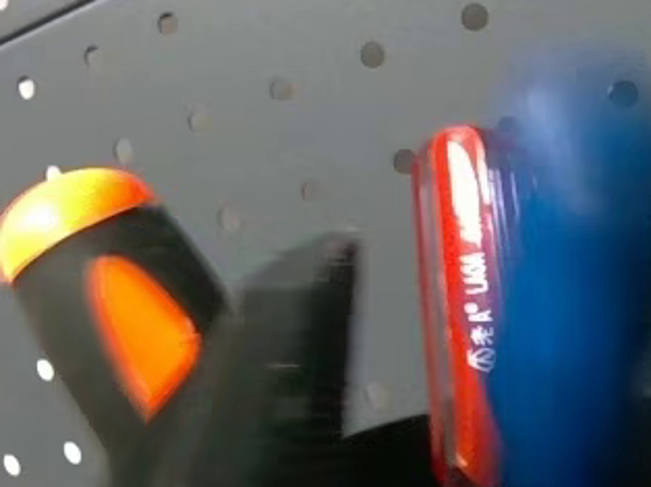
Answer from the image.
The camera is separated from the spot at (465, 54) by 186 mm.
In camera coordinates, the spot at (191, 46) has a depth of 222 mm.
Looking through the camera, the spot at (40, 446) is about 279 mm away.
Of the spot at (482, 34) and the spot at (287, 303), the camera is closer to the spot at (287, 303).
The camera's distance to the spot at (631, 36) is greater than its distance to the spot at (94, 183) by 31 mm.
